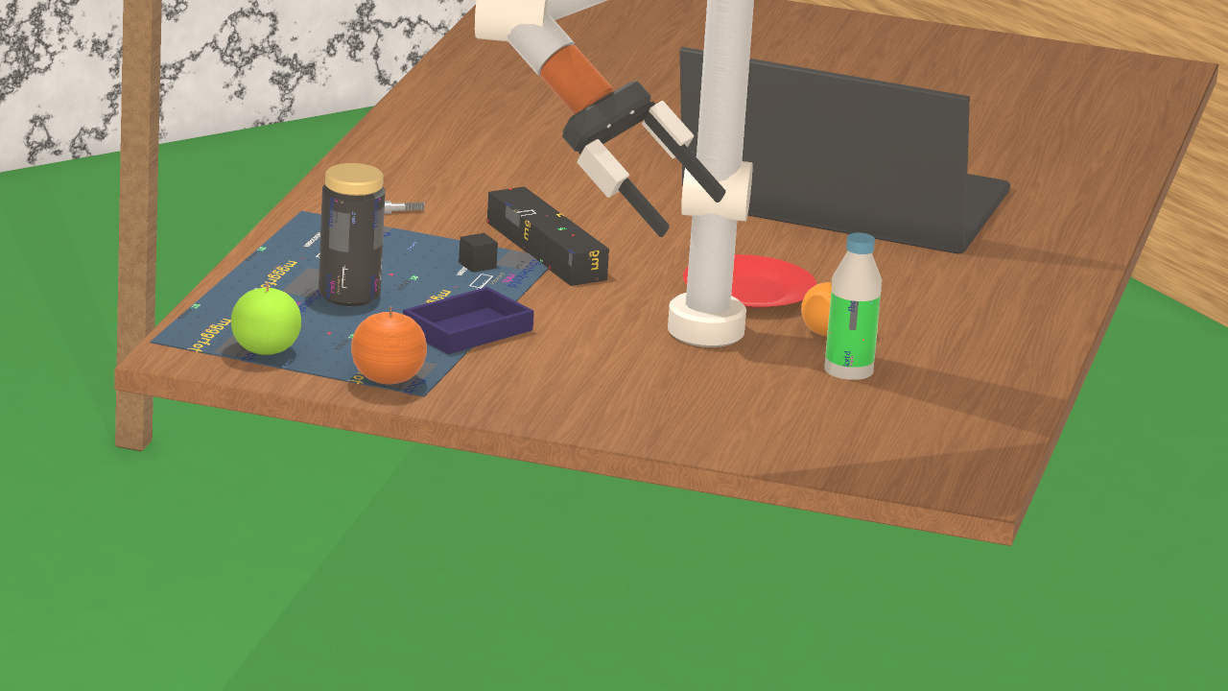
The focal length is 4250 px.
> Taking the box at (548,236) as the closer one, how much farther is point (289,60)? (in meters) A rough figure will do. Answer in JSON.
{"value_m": 2.9}
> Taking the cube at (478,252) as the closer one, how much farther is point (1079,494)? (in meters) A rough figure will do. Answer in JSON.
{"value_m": 1.7}
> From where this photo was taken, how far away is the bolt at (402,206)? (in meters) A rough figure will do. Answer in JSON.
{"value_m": 5.0}
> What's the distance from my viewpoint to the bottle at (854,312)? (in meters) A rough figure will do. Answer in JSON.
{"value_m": 4.6}
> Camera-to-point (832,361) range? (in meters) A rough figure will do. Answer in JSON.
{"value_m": 4.6}
